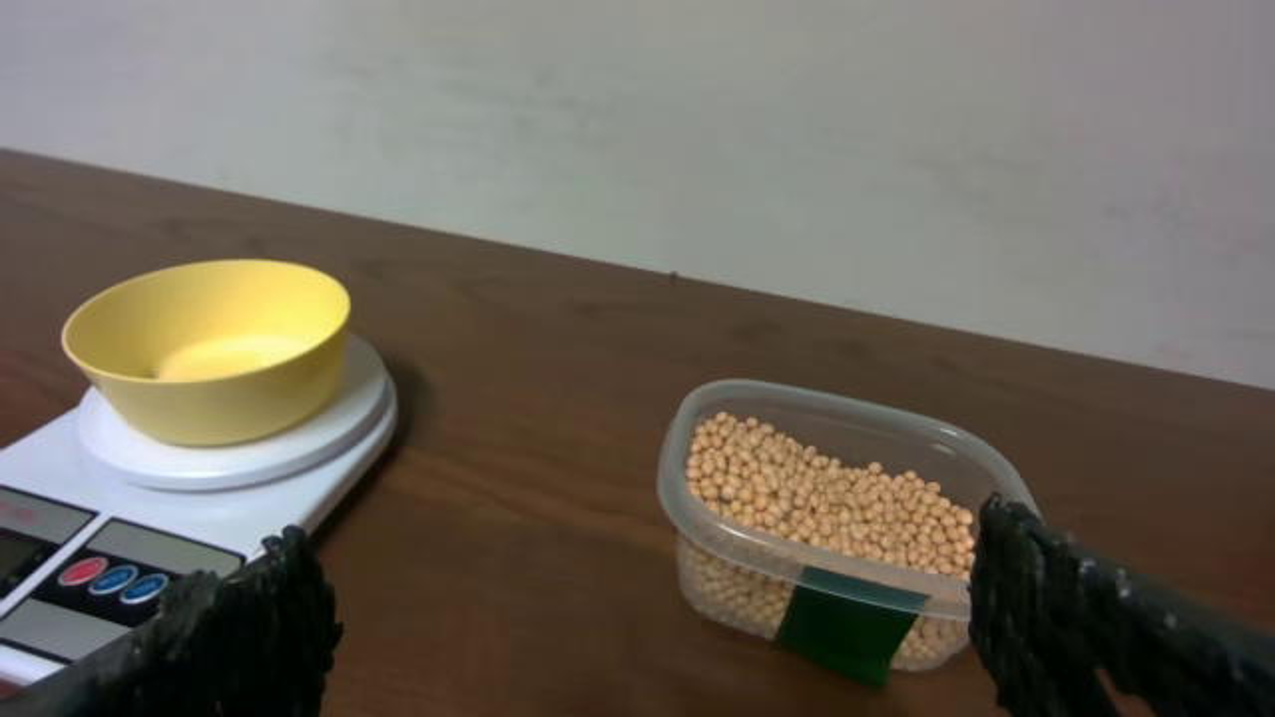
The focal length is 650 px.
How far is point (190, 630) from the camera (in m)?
0.070
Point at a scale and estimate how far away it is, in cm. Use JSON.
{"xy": [130, 510], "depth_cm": 27.9}
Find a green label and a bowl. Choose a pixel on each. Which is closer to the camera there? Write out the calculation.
Green label: at (847, 634), depth ~ 25.7 cm
Bowl: at (206, 345), depth ~ 34.2 cm
Depths: 25.7 < 34.2
Closer to the camera: green label
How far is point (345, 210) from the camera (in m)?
0.651
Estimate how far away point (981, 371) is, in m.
0.530
